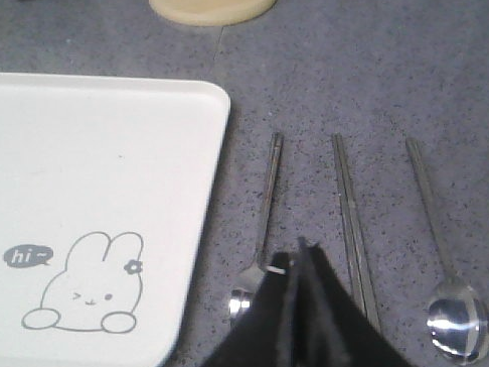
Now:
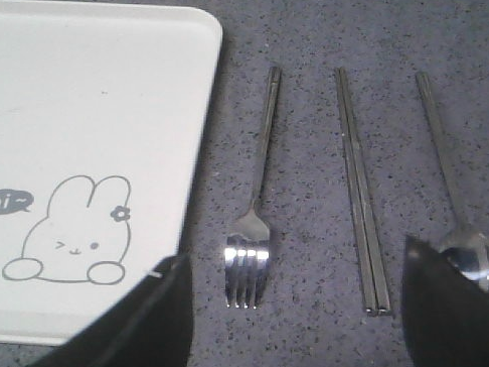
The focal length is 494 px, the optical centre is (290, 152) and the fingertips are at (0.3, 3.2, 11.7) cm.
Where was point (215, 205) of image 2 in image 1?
[221, 259]
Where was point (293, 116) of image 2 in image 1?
[294, 177]
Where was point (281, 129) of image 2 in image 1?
[282, 189]
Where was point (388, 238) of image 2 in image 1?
[383, 290]
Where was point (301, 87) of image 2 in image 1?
[301, 151]
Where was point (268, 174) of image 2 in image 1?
[270, 231]
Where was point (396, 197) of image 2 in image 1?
[390, 251]
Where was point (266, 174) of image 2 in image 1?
[268, 230]
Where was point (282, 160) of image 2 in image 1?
[283, 218]
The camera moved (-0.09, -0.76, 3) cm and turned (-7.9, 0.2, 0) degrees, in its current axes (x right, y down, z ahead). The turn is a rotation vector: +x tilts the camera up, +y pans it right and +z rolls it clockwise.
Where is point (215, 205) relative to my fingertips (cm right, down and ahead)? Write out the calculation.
Same point in image 1: (221, 259)
Lens distortion: small
Without the rotation = (221, 259) rotated by (7.9, -0.2, 0) degrees = (221, 189)
Disparity in y = 189 − 205 = -16 px
Pixels from centre = 189 − 152 = 37 px
Depth = (focal length × move down − pixels from centre × move ahead) / disparity = (494 × (-0.76) − 37 × 3) / (-16) = (-375.44 − 111) / (-16) = -486.44 / (-16) = 30.4 cm
Right of the camera = (x − centre x) × depth / focal length = (215 − 290) × 30.4 / 494 = -4.6 cm
Down from the camera = (y − centre y) × depth / focal length = (205 − 152) × 30.4 / 494 = 3.3 cm
From the fingertips = (right, down, depth) − fingertips = (-4.6, 3.3, 30.4) − (0.3, 3.2, 11.7) = (-4.9, 0.1, 18.7) cm
Between the fingers? no
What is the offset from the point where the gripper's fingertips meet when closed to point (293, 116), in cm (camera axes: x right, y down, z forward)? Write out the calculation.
Same point in image 1: (294, 177)
Lens distortion: small
Without the rotation = (294, 177) rotated by (7.9, -0.2, 0) degrees = (292, 109)
Disparity in y = 109 − 116 = -7 px, too small to triangulate
Depth by eye ≈ 35.1 cm
Right of the camera = (x − centre x) × depth / focal length = (293 − 290) × 35.1 / 494 = 0.2 cm
Down from the camera = (y − centre y) × depth / focal length = (116 − 152) × 35.1 / 494 = -2.6 cm
From the fingertips = (right, down, depth) − fingertips = (0.2, -2.6, 35.1) − (0.3, 3.2, 11.7) = (-0.1, -5.8, 23.4) cm
Between the fingers? no
